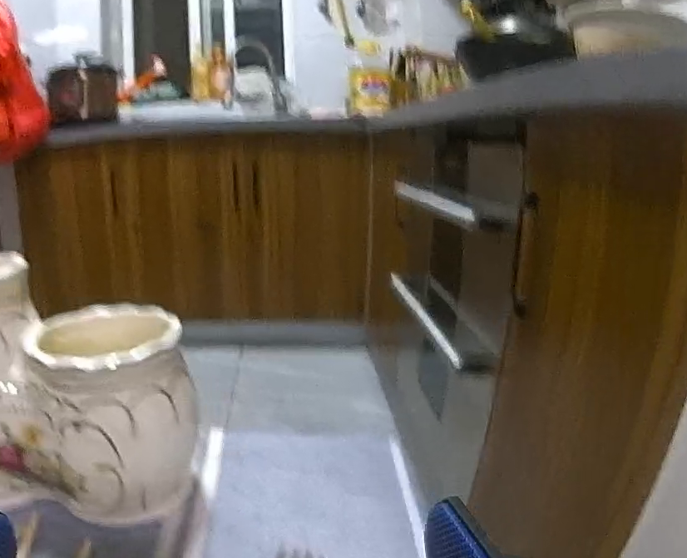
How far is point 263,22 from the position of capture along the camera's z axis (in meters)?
2.09

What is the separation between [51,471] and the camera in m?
0.21

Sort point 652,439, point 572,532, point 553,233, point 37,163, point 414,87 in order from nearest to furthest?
point 652,439
point 572,532
point 553,233
point 37,163
point 414,87

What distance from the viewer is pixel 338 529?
0.24m

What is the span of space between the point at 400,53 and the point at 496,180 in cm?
142.0

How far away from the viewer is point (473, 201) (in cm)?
77.9

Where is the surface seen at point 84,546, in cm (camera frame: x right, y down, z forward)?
(-12.3, 13.0, 20.1)

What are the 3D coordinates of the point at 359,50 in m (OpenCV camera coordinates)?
(0.104, -0.905, 1.894)

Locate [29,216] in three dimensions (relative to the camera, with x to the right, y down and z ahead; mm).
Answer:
(-1057, -255, 1522)

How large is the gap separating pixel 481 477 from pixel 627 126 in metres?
0.52

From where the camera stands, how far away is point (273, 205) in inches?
64.05

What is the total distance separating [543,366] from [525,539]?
203 mm

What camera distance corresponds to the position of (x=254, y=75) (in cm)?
197.3

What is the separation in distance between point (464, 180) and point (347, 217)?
2.862ft

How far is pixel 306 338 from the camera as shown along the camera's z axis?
1750 mm

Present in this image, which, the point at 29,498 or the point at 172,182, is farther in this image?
the point at 172,182

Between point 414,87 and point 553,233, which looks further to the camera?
point 414,87

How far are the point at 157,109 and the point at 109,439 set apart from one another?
2090mm

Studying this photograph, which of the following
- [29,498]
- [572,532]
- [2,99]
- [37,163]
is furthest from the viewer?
[37,163]

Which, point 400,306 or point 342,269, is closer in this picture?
point 400,306

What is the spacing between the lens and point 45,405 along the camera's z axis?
0.20m

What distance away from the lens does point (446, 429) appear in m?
0.88

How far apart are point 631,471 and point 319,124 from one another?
54.71 inches
